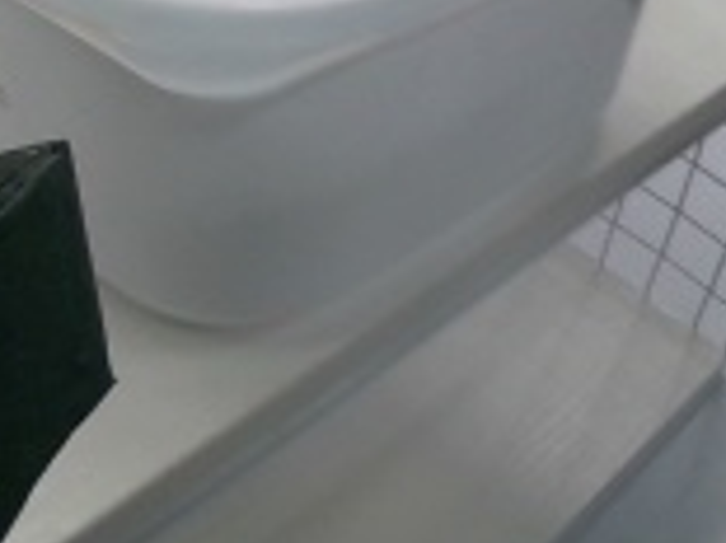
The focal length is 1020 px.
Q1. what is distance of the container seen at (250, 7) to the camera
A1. About 12.6cm.

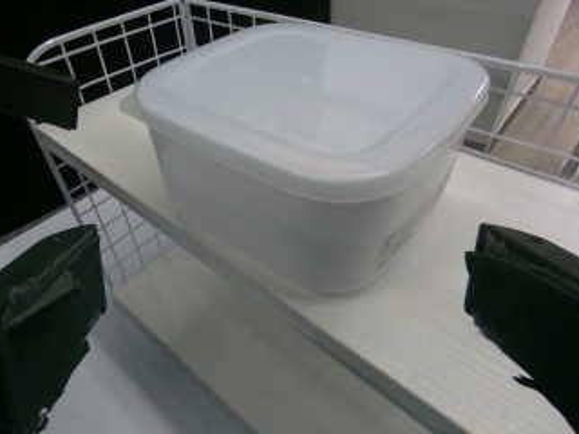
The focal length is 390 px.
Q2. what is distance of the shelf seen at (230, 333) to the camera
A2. About 35.6cm.

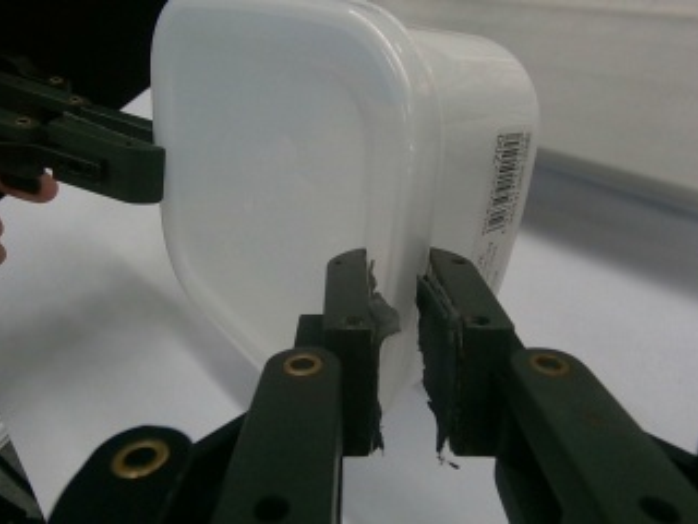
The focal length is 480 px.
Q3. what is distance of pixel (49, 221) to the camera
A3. About 38.6cm.

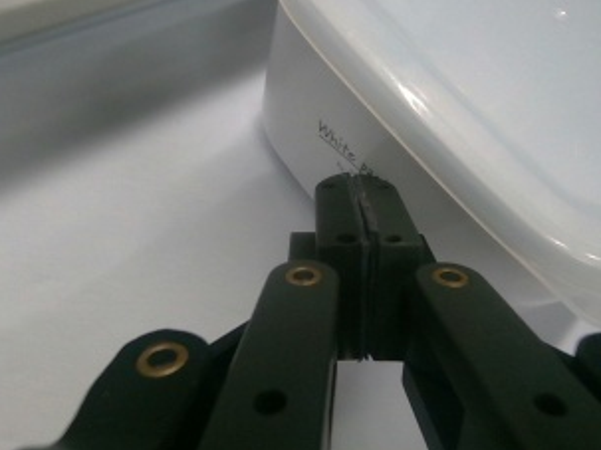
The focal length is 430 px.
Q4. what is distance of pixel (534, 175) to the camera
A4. About 8.2cm.

